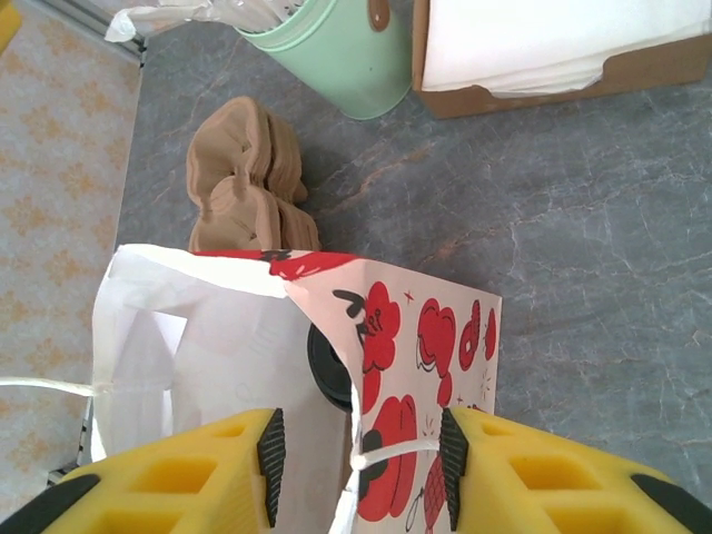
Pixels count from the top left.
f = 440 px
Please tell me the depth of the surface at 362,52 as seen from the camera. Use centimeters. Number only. 37.3
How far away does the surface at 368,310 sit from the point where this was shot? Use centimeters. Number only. 17.6
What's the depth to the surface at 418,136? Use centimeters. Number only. 42.6
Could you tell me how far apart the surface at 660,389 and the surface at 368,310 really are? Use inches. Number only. 9.8
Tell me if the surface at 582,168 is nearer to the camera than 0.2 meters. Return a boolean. false
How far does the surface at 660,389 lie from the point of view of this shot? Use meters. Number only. 0.300
